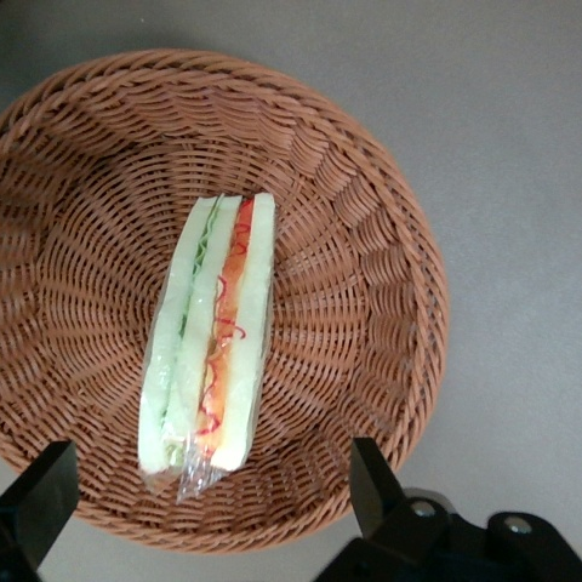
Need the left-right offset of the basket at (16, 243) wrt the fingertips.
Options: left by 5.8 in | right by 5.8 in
left by 5.8 in
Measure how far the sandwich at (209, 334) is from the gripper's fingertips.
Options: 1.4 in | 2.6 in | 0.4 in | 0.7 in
2.6 in
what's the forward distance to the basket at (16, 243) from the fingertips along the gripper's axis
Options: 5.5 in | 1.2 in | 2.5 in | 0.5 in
5.5 in
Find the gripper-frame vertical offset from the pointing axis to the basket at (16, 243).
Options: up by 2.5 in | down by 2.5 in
up by 2.5 in
